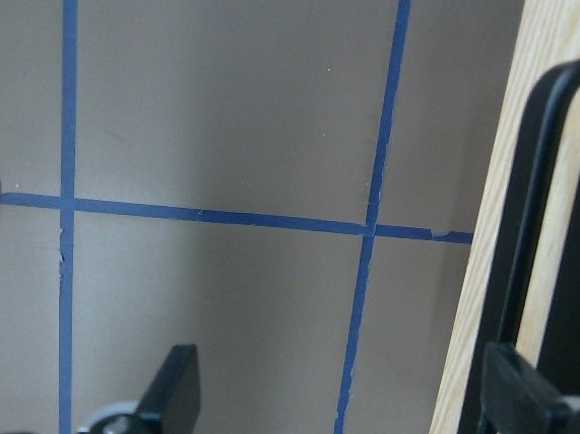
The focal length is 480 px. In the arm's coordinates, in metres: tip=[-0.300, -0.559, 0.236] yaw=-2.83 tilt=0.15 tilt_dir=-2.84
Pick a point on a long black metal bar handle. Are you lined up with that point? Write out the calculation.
Long black metal bar handle: pixel (554, 91)
Going straight down, the gripper lands at: (282, 231)
Offset right in the picture ~ 0.055 m
Offset up in the picture ~ 0.083 m
Picture right, in the arm's axes = (cos(yaw), sin(yaw)) = (cos(-2.83), sin(-2.83)) = (-0.952, -0.307)
Picture up, in the arm's axes = (-sin(yaw), cos(yaw)) = (0.307, -0.952)
Move = offset right * picture right + offset up * picture up = 0.055 * (-0.952, -0.307) + 0.083 * (0.307, -0.952) = (-0.027, -0.096) m
Target = tip + move = (-0.300, -0.559) + (-0.027, -0.096) = (-0.327, -0.655) m
Length of the move = sqrt((-0.027)**2 + (-0.096)**2) = 0.100 m
Lined up (within 0.02 m)? 0.100 >= 0.02, so no
